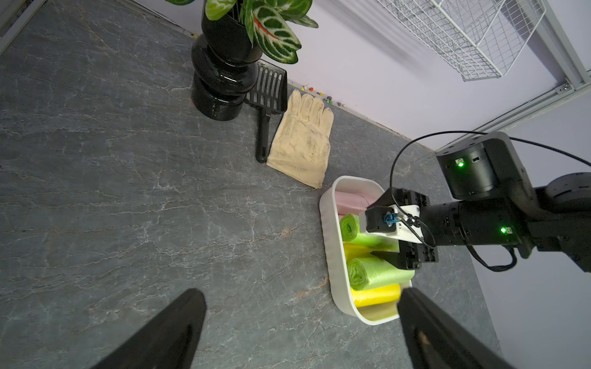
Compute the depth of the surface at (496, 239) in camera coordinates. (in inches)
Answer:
About 9.3 inches
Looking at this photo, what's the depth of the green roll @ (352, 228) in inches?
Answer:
About 14.0 inches
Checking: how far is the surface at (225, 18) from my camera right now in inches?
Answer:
About 9.9 inches
